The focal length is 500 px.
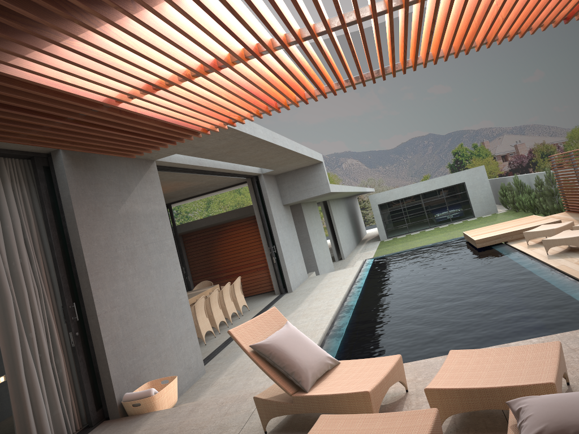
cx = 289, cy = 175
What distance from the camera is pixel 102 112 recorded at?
4.17 m

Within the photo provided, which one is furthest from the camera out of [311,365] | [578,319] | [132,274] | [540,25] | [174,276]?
[174,276]

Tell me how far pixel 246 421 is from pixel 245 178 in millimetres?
9443

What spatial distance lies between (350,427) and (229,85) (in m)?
2.83

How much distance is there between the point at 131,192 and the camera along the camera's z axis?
22.1 ft

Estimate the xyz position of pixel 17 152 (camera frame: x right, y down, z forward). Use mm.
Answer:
(-2811, -235, 5158)

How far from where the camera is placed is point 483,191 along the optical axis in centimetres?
2853

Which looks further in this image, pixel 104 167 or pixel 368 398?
pixel 104 167

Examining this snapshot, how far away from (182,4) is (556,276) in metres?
7.29

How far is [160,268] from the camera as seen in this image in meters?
6.94

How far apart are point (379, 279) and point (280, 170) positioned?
4231 mm

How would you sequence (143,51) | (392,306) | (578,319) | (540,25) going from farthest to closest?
(392,306), (578,319), (540,25), (143,51)

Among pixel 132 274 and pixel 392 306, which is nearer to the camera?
pixel 132 274

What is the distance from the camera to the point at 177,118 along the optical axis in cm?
480

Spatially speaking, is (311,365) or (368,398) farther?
(311,365)

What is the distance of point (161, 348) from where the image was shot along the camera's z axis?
6404mm

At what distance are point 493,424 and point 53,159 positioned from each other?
16.1ft

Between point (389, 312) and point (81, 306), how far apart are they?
4819 millimetres

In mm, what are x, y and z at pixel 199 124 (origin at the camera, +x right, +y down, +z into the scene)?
(-961, -538, 5325)

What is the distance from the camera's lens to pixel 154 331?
6348 mm

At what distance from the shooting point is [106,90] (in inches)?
144

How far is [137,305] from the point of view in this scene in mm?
6154

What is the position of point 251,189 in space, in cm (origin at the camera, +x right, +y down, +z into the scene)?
(-104, 40, 1363)
